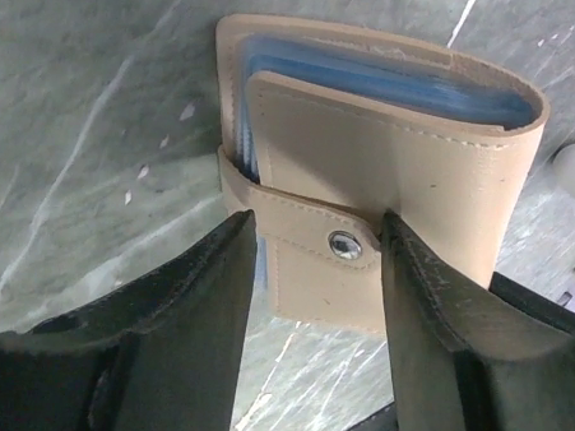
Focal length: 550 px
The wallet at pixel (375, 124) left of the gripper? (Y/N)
N

